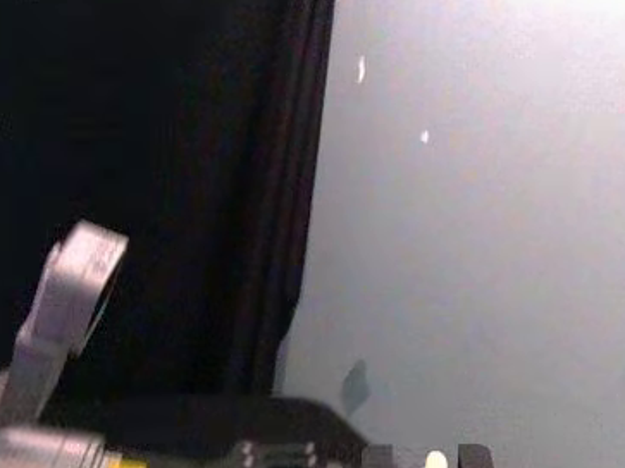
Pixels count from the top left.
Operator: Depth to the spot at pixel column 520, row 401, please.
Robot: 59.4 cm.
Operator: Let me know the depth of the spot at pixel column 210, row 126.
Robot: 100.1 cm.
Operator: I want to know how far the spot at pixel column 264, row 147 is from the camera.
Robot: 102.1 cm.
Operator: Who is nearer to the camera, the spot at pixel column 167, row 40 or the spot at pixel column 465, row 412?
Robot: The spot at pixel column 465, row 412.
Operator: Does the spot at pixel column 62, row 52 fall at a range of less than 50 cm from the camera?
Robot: Nope.
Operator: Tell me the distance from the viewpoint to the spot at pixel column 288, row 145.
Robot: 101.2 cm.
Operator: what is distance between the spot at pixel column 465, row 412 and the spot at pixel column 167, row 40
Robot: 63.7 cm.
